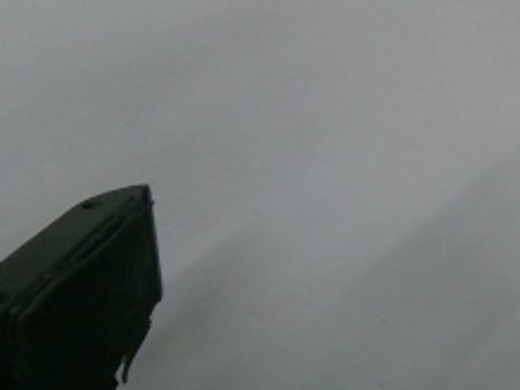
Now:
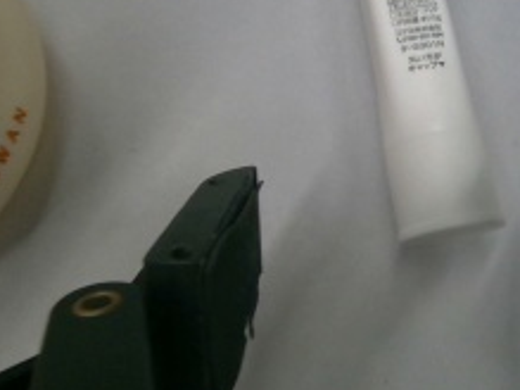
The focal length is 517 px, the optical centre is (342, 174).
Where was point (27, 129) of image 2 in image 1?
out of view
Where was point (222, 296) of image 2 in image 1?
on the gripper
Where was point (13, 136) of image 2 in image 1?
out of view
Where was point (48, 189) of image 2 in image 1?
out of view
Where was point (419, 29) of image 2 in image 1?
out of view
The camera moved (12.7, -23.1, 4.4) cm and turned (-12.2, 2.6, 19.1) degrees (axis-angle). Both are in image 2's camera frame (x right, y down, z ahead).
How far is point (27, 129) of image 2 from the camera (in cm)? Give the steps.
Same point in image 1: out of view, so can't triangulate
Depth by eye ≈ 12.1 cm
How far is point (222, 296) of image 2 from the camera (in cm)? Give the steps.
Same point in image 1: it moves with the camera, so can't triangulate
Depth by eye ≈ 7.4 cm
